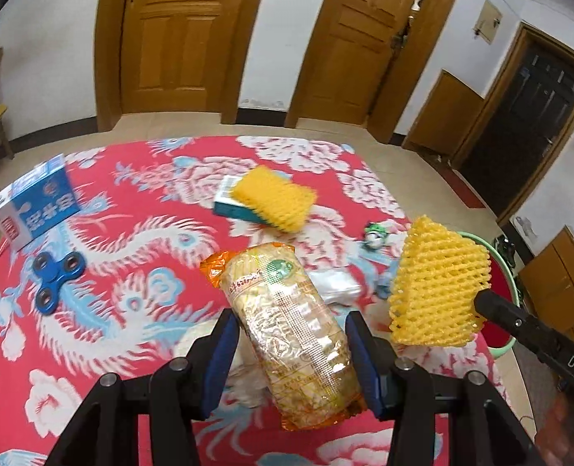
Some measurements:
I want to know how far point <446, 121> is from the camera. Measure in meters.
1.927 m.
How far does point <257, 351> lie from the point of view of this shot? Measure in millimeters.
It's roughly 101 mm from the lens.
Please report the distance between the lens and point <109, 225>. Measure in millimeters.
Maybe 223 mm.
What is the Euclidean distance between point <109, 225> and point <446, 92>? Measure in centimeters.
It's about 249.2 cm.
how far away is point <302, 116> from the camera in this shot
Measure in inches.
Roughly 76.8 in.
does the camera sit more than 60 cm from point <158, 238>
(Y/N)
N
